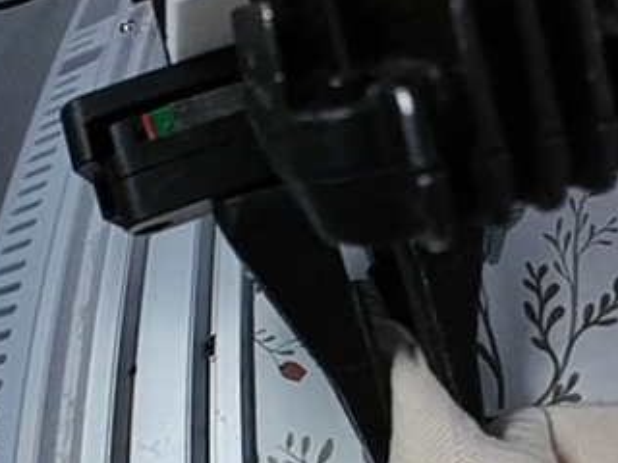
Prompt: How far away does pixel (x=497, y=299) sit from the point where this was shot? No need to be exact.
Response: Looks like 18 centimetres.

Prompt: How far off is pixel (x=172, y=278) from whoever took this picture? No need to be exact.
Response: Depth: 23 centimetres.

Prompt: What's the depth to pixel (x=213, y=330)? No need to be exact.
Response: Depth: 21 centimetres.

Prompt: Check whether pixel (x=360, y=340) lies at a greater depth than pixel (x=56, y=272). Reply YES or NO.
Response: NO

Prompt: What depth would a depth sensor at the camera report for pixel (x=103, y=413)? No need to be exact.
Response: 20 centimetres.

